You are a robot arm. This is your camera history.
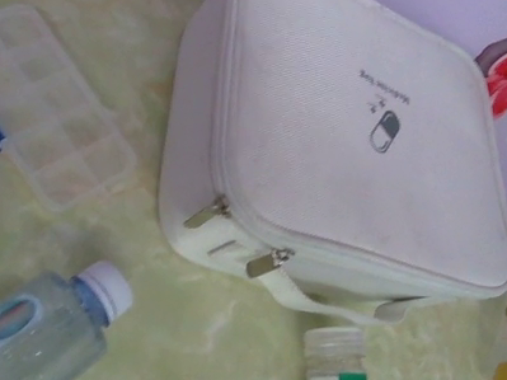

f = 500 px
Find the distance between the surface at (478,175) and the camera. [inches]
15.4 inches
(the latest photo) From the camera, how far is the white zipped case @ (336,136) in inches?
12.6 inches
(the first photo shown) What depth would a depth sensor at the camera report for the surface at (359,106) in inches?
13.5 inches
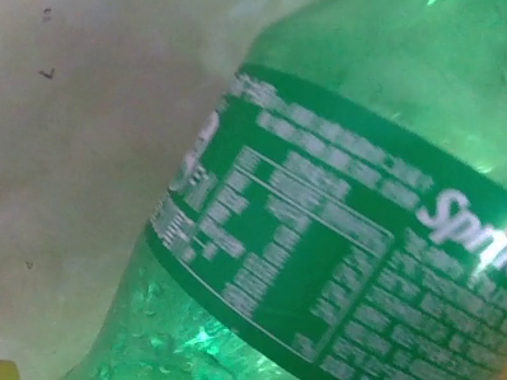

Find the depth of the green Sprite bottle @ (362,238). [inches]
2.3 inches
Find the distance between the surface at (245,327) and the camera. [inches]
2.4 inches
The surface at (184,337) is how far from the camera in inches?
2.5 inches
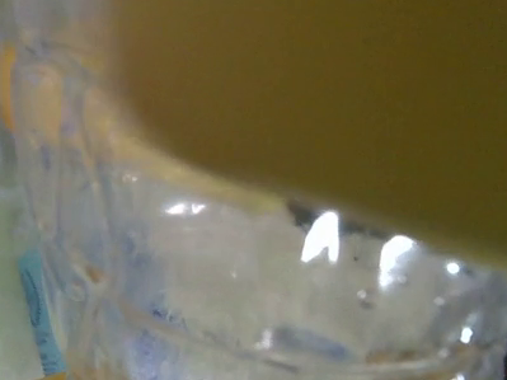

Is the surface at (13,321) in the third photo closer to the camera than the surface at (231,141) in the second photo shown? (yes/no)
no
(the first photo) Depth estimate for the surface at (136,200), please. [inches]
13.1 inches
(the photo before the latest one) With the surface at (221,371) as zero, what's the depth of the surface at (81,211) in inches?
1.8 inches
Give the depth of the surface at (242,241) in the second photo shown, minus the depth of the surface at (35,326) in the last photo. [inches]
-7.4 inches
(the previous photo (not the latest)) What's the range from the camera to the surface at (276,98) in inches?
2.5 inches
